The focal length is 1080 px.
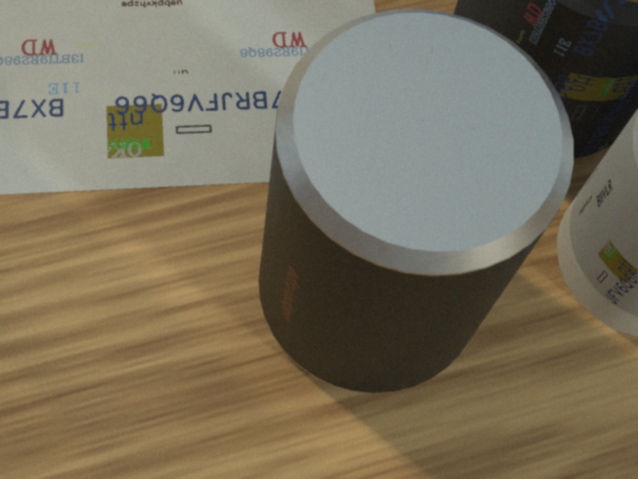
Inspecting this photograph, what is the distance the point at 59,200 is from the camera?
36.4cm

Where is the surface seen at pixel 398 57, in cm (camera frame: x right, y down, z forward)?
(2.0, -4.5, 26.9)

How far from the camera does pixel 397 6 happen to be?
1.342ft

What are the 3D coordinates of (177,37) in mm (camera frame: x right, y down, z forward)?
(-52, -74, 394)

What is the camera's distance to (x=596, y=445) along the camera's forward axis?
1.140 ft

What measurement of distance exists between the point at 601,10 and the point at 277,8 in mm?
138

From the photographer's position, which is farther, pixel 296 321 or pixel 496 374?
pixel 496 374

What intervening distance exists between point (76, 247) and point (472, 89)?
155 millimetres

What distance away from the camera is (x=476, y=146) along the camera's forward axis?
26.0cm

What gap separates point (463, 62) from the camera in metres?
0.270

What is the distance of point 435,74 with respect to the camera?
268 mm

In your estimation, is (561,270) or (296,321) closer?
(296,321)

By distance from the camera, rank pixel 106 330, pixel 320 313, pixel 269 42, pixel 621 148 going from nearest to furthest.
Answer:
1. pixel 320 313
2. pixel 621 148
3. pixel 106 330
4. pixel 269 42

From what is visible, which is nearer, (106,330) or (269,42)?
(106,330)

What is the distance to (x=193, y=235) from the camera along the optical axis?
0.364m

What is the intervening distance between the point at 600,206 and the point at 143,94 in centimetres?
16.3

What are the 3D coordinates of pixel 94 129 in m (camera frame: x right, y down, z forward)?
(-0.078, -0.038, 0.376)

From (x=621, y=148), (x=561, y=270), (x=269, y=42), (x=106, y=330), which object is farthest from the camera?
(x=269, y=42)

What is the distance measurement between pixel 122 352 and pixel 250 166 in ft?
0.259

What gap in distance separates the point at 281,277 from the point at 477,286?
0.062 m

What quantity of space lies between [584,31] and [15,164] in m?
0.192

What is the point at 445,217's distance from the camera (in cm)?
25.2

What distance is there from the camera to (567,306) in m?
0.366
